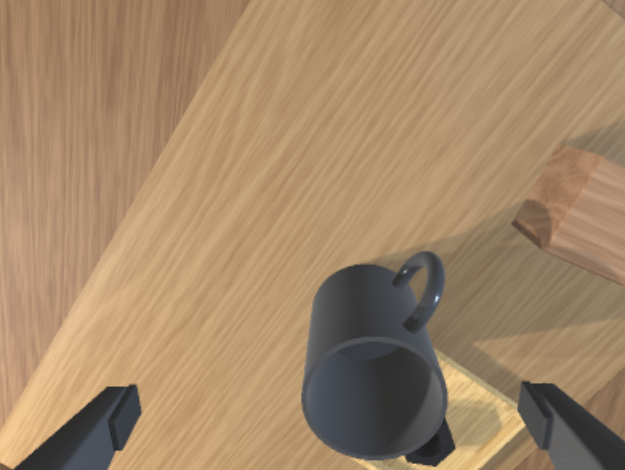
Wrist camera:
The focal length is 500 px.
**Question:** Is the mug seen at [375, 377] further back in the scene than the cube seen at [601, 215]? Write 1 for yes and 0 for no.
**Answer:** 1

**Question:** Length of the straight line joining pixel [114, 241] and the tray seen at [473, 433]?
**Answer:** roughly 31.3 centimetres

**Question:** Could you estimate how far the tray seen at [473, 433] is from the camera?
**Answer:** roughly 39.1 centimetres

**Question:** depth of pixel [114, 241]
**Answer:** roughly 36.2 centimetres

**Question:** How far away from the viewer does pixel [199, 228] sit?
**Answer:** roughly 35.5 centimetres

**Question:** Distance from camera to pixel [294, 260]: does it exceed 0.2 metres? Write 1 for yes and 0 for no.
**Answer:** 1

